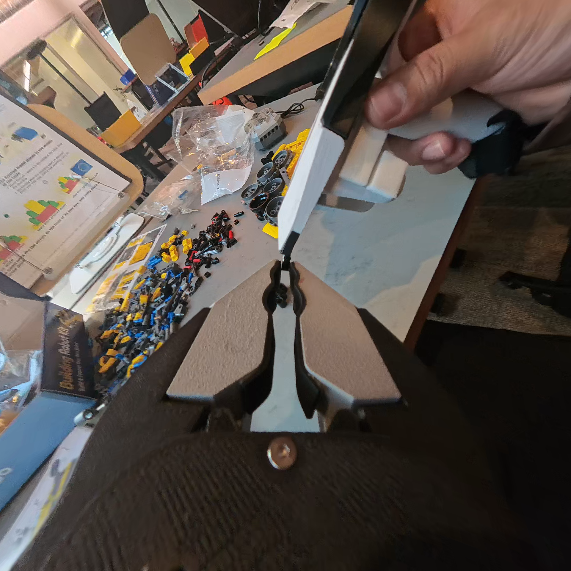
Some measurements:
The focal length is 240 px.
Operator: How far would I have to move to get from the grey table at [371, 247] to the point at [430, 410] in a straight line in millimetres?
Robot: Approx. 163 millimetres
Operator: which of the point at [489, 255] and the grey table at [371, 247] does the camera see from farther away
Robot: The point at [489, 255]
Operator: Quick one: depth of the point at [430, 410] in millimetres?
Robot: Approx. 61 millimetres
